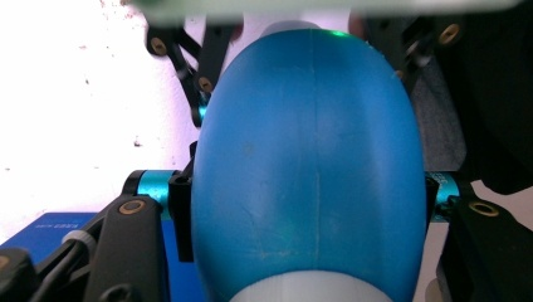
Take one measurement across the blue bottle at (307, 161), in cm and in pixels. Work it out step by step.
True size ≈ 5.8 cm
Edges: (195, 161), (423, 161)
Size in the image = 423 - 195 = 228 px
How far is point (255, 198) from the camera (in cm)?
6.1
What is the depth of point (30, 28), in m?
0.25
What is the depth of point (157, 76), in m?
0.26
